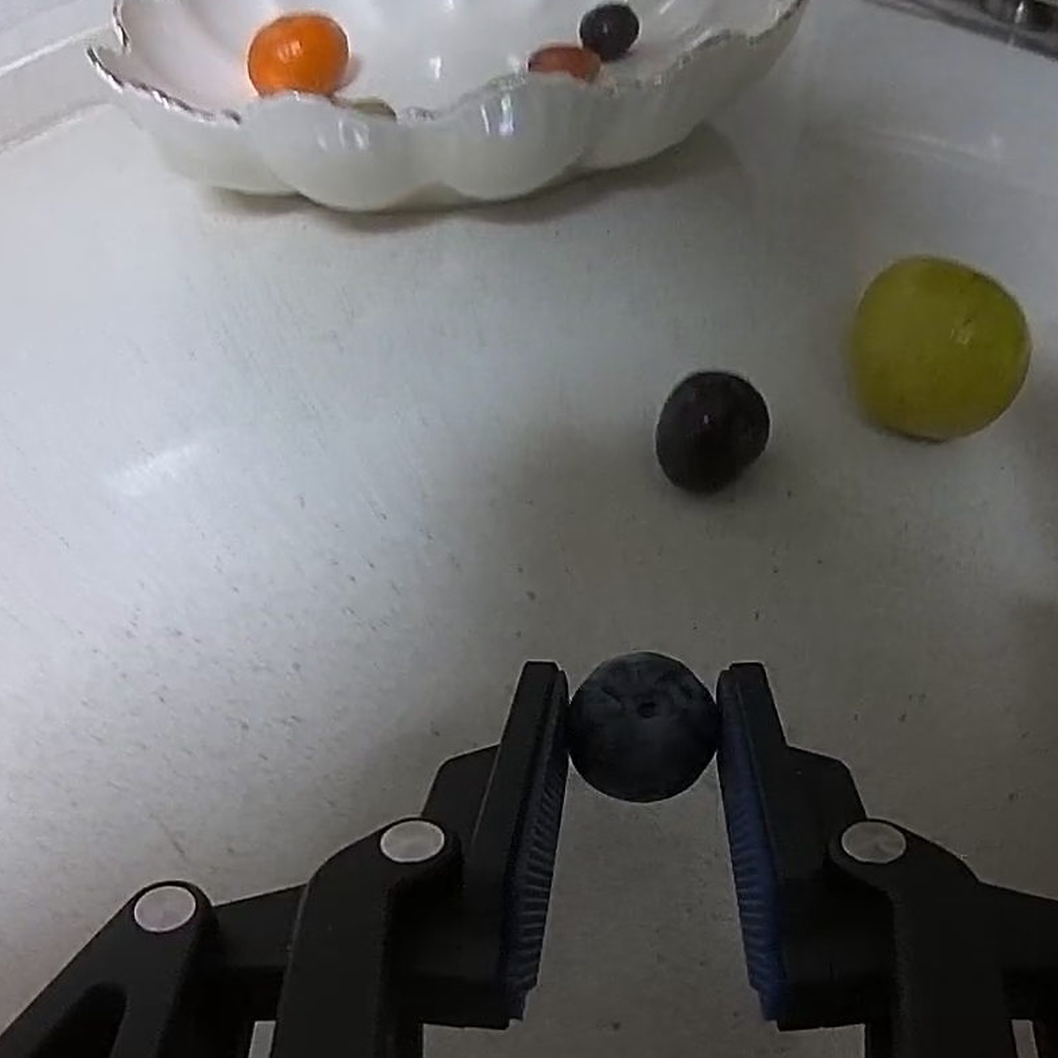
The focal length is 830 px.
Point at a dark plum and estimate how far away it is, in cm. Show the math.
Pixel: (638, 719)
Opposite edges: (591, 785), (691, 671)
Apparent span = sqrt((691 - 591)^2 + (785 - 671)^2) = 152 px
Actual span: about 2.2 cm
Distance = focal length * actual span / apparent span = 830 * 2.2 / 152 = 12.0 cm
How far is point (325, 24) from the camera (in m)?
0.30
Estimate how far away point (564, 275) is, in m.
0.26
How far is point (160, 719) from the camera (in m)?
0.16
